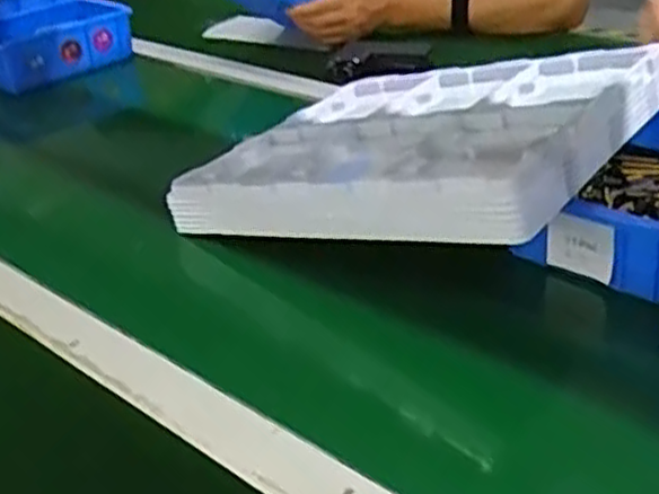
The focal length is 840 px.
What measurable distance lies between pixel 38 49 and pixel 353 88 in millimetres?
487

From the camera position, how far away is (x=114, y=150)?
5.617 ft

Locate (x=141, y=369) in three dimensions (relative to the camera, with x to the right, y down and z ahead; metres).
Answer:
(-0.121, 0.079, 0.537)

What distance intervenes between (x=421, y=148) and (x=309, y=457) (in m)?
0.244

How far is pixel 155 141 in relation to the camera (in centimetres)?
178.8

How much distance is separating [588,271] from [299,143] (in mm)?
284

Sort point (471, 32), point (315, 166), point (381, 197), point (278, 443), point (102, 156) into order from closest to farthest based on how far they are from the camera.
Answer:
point (278, 443), point (381, 197), point (315, 166), point (471, 32), point (102, 156)

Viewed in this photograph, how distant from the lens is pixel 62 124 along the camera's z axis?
47.13 inches

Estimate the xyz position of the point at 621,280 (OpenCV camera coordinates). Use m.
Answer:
(0.196, 0.022, 0.566)

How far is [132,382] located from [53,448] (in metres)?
0.081

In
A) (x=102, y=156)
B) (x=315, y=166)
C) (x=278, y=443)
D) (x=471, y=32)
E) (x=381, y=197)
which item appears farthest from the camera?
(x=102, y=156)

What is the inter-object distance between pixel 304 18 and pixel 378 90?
0.852ft

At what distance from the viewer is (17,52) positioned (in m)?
1.089

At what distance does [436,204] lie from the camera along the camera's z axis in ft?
1.676

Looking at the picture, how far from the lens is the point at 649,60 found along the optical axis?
0.642m

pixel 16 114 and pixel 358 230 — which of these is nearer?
pixel 358 230

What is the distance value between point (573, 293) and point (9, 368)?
1.403 ft

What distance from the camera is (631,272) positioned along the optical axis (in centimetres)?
55.8

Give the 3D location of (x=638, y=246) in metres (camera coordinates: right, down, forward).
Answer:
(0.200, 0.000, 0.547)

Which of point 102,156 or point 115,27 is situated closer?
point 115,27

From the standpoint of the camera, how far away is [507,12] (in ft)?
3.513

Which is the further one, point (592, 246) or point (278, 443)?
point (592, 246)

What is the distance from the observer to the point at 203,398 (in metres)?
0.512
